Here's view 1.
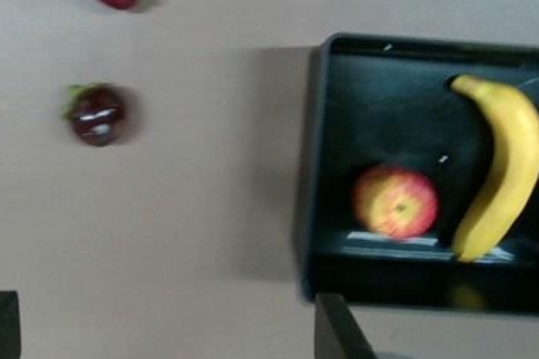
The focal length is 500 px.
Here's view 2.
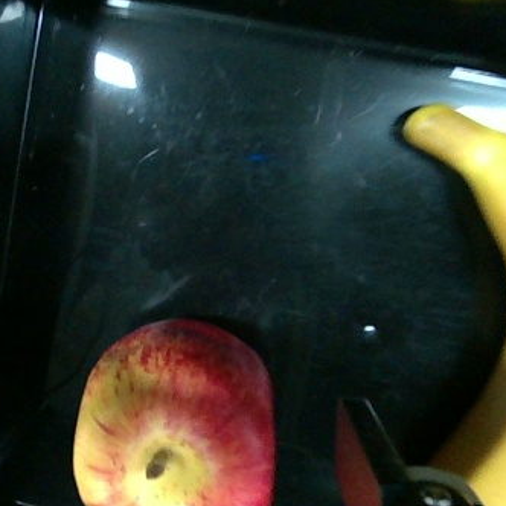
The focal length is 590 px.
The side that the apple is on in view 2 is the left.
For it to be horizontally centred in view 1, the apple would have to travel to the left.
